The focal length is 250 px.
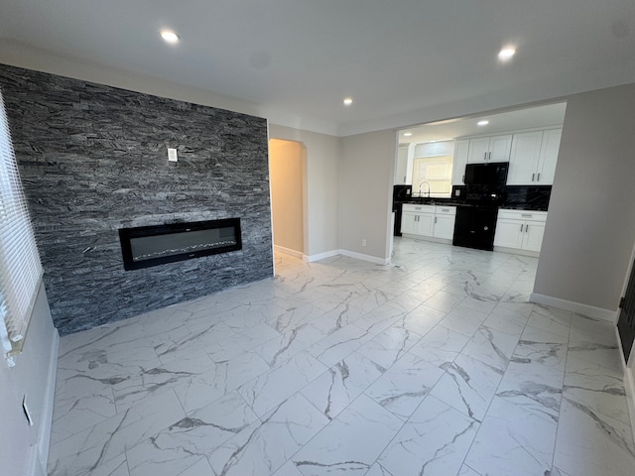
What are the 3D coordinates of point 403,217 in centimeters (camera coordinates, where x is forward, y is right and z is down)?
(659, 227, -54)

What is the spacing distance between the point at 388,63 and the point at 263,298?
9.20 feet

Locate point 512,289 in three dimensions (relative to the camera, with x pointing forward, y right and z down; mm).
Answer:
(3359, 2629, 689)

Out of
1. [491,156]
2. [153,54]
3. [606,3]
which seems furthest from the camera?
[491,156]

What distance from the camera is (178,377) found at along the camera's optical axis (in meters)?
1.84

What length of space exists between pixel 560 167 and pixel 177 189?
4.18m

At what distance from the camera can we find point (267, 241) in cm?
374

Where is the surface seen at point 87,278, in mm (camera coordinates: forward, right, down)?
(2396, -2210, 387)

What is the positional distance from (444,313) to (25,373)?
3245mm

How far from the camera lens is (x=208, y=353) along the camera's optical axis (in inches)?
82.8

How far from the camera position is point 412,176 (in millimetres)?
6754

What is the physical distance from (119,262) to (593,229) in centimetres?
484

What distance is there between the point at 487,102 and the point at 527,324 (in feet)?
8.29

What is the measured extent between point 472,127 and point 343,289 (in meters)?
3.91

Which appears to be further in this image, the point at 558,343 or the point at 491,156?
the point at 491,156

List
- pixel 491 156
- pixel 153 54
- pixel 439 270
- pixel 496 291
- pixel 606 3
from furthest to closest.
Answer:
pixel 491 156 > pixel 439 270 > pixel 496 291 > pixel 153 54 > pixel 606 3

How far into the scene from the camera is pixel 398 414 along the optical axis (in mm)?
1537

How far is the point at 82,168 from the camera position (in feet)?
7.43

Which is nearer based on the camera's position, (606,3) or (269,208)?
(606,3)

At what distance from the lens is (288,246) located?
5129 mm

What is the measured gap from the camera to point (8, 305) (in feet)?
3.83

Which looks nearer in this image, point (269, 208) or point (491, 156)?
point (269, 208)

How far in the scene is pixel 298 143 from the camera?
14.2 feet
